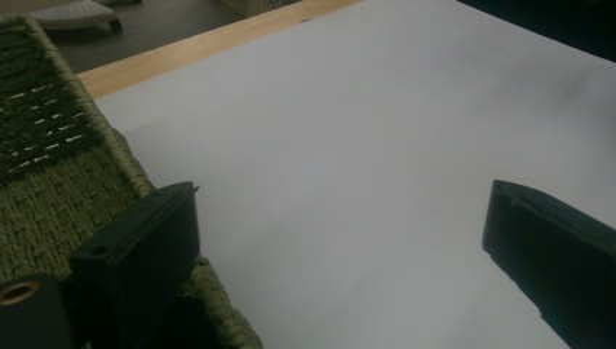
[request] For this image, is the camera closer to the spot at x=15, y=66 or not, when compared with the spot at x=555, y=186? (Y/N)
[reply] Y
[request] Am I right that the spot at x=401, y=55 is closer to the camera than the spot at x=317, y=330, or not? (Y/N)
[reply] N
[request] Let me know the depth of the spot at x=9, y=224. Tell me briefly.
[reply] Approximately 9.2 inches.
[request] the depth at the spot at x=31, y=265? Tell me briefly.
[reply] Looks like 8.6 inches.
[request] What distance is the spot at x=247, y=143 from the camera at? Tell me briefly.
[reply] Estimated at 12.5 inches.
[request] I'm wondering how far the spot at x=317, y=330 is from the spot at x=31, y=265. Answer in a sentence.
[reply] It's about 8.0 inches.
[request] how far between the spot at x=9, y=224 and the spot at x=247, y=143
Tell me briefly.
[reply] Somewhere around 7.7 inches.
